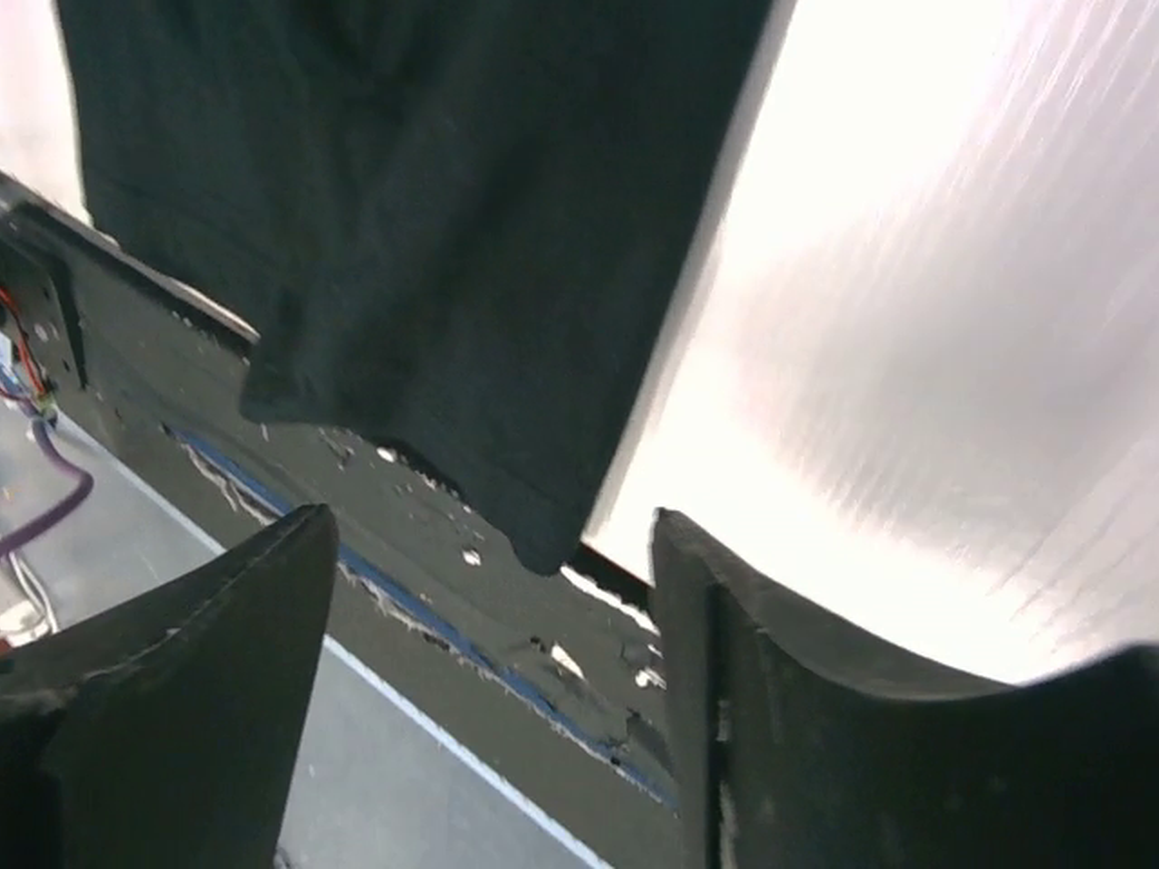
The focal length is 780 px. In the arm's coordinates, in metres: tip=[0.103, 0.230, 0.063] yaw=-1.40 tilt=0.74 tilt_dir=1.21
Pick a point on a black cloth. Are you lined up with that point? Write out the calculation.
Black cloth: at (411, 172)
Spot straight below the gripper: (619, 423)
Error right in the picture ~ -0.055 m
Error up in the picture ~ 0.051 m
Picture right, in the arm's axes = (cos(yaw), sin(yaw)) = (cos(-1.40), sin(-1.40)) = (0.170, -0.985)
Picture up, in the arm's axes = (-sin(yaw), cos(yaw)) = (0.985, 0.170)
Move = error right * picture right + error up * picture up = -0.055 * (0.170, -0.985) + 0.051 * (0.985, 0.170) = (0.041, 0.063) m
Target = tip + move = (0.103, 0.230) + (0.041, 0.063) = (0.144, 0.293) m
Distance to move = sqrt(0.041**2 + 0.063**2) = 0.075 m
Lined up (within 0.02 m)? 0.075 >= 0.02, so no
